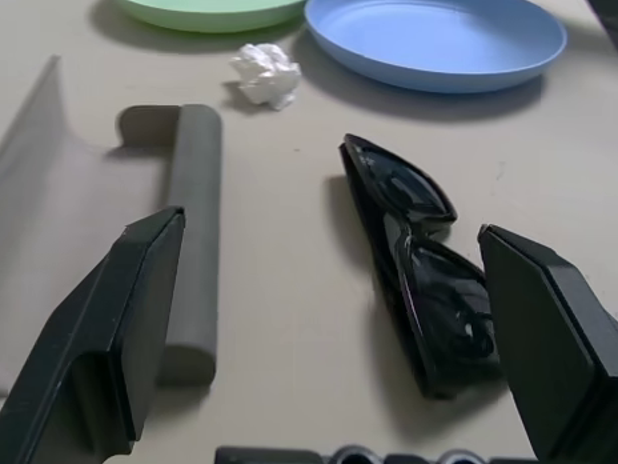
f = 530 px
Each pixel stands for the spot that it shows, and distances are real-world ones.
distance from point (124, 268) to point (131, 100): 27.7 cm.
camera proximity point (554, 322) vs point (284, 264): Point (554, 322).
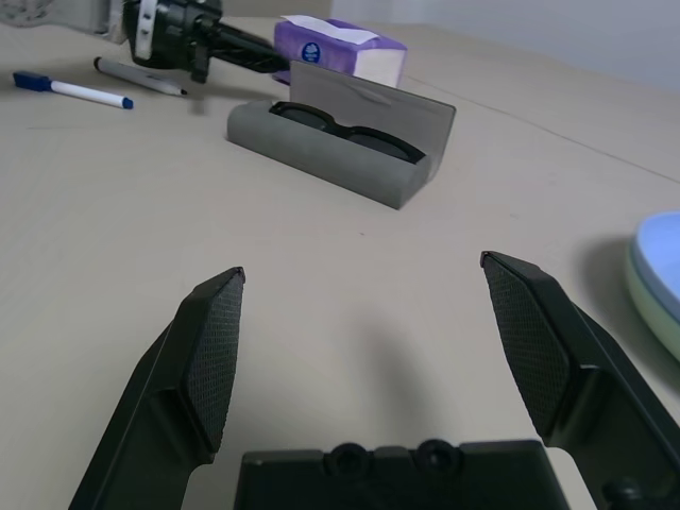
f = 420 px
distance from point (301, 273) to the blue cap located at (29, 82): 32.9 cm.
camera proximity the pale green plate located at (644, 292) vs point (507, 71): The pale green plate located at (644, 292).
